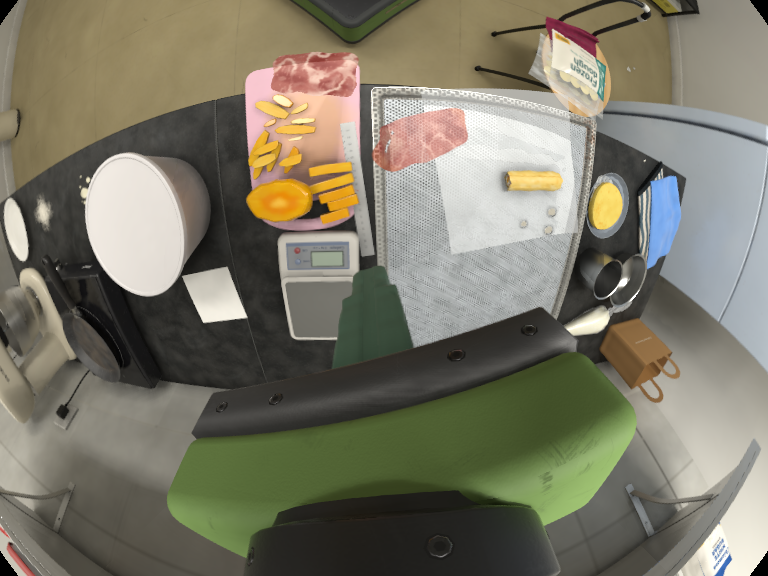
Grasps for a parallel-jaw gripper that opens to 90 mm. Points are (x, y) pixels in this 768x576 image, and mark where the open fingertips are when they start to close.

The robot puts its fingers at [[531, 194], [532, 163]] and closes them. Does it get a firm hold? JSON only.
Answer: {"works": true}

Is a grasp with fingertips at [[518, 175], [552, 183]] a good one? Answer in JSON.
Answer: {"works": false, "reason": "too_narrow"}

